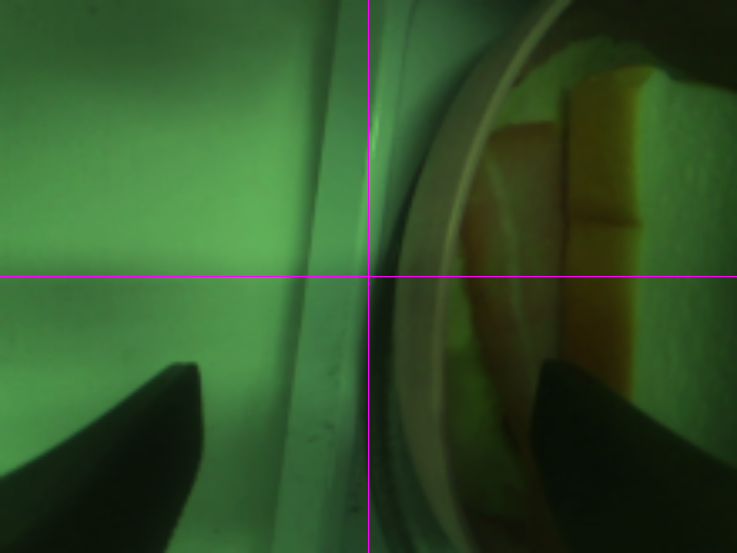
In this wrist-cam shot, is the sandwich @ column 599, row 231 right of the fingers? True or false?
True.
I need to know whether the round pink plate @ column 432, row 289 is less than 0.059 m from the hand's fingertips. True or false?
True.
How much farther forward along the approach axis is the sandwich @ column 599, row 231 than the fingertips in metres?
0.048 m.
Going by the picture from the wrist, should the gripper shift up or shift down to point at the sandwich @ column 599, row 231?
Up.
